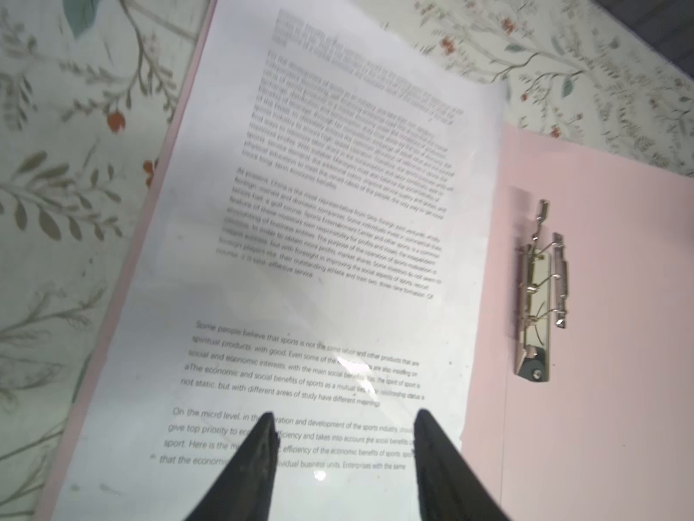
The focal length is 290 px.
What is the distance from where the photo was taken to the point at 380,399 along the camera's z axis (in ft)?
0.587

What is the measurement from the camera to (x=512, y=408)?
21.5 centimetres

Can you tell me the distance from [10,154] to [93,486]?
5.58 inches

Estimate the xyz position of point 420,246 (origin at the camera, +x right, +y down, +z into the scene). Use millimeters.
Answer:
(51, -9, 203)

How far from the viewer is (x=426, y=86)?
0.227 metres

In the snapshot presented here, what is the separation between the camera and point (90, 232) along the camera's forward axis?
13.7cm

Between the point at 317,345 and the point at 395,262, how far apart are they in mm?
72

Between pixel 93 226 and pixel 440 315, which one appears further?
pixel 440 315

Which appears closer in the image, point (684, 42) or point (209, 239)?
point (209, 239)

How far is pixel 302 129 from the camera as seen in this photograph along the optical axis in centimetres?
18.4

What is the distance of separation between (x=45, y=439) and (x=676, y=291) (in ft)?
1.790

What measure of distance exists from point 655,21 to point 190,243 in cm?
65.6

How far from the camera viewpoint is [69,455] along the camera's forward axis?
12.3 centimetres

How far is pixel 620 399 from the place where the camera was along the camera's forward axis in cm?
26.6

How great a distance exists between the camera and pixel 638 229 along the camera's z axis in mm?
321

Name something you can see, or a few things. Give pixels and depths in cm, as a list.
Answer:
- files [333, 226]: 18.3 cm

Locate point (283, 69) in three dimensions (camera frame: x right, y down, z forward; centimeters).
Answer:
(-4.0, -11.3, 18.5)

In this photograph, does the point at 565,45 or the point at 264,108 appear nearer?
the point at 264,108
